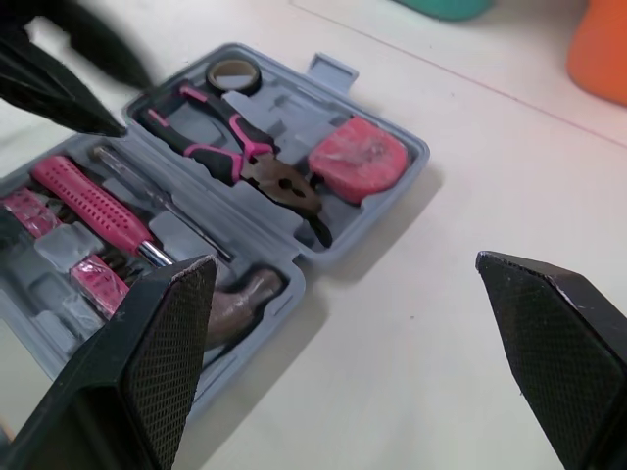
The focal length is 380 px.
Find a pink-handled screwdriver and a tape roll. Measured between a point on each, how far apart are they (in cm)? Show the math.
Pink-handled screwdriver: at (101, 211), depth ~ 23.2 cm
Tape roll: at (233, 73), depth ~ 31.1 cm
Difference across the image ~ 13.4 cm
Depth difference = 31.1 - 23.2 = 7.9 cm
Total distance = sqrt(difference across the image**2 + depth difference**2) = sqrt(13.4**2 + 7.9**2) = 15.6 cm
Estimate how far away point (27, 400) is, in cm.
19.6
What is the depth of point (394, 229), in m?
0.240
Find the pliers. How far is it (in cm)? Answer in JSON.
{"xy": [258, 166], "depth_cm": 25.2}
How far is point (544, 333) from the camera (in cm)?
7.3
